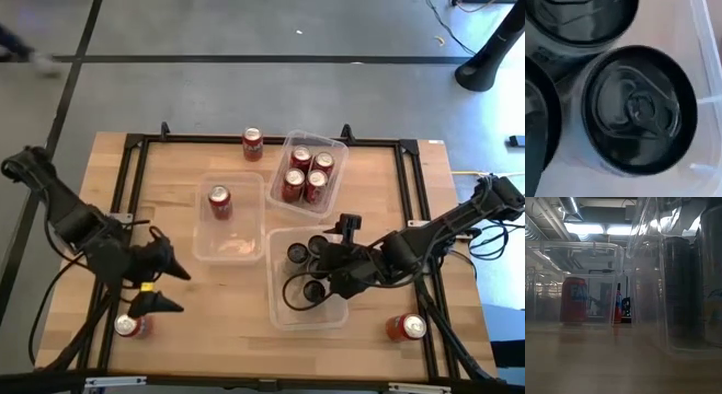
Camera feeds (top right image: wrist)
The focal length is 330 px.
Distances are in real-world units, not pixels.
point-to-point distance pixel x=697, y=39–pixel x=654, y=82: 4.9 cm
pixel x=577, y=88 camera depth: 13.4 cm
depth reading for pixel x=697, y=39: 17.7 cm
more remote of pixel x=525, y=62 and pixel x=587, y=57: pixel x=587, y=57
